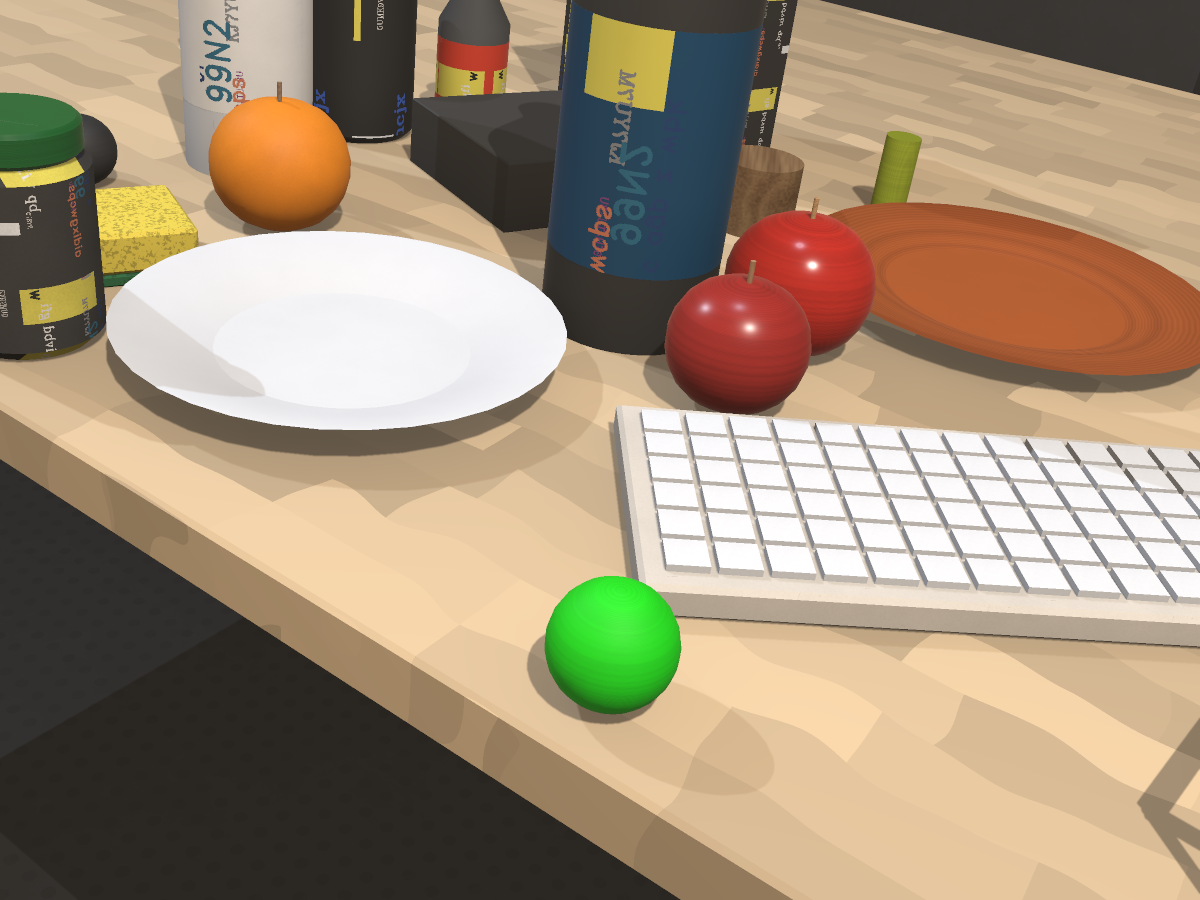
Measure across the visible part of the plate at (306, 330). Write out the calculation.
Physical size ≈ 20.1 cm
Opposite edges: (107, 330), (566, 330)
Size in the image = 566 − 107 = 459 px
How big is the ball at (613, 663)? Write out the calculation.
Physical size ≈ 4.1 cm
Opposite edges: (613, 576), (613, 713)
Size in the image = 713 − 576 = 137 px
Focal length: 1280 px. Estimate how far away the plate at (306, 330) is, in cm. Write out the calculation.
Distance from the camera = focal length × physical size ÷ size in the image = 1280 × 20.1 ÷ 459 = 56.1 cm
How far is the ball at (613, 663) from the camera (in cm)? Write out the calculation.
Distance from the camera = focal length × physical size ÷ size in the image = 1280 × 4.1 ÷ 137 = 38.3 cm
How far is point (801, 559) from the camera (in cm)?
46.1
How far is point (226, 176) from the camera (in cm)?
66.8
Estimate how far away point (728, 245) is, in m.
0.77
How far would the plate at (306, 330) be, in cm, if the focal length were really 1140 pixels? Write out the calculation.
Distance from the camera = focal length × physical size ÷ size in the image = 1140 × 20.1 ÷ 459 = 49.9 cm
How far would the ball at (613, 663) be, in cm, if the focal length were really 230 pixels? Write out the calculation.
Distance from the camera = focal length × physical size ÷ size in the image = 230 × 4.1 ÷ 137 = 6.9 cm
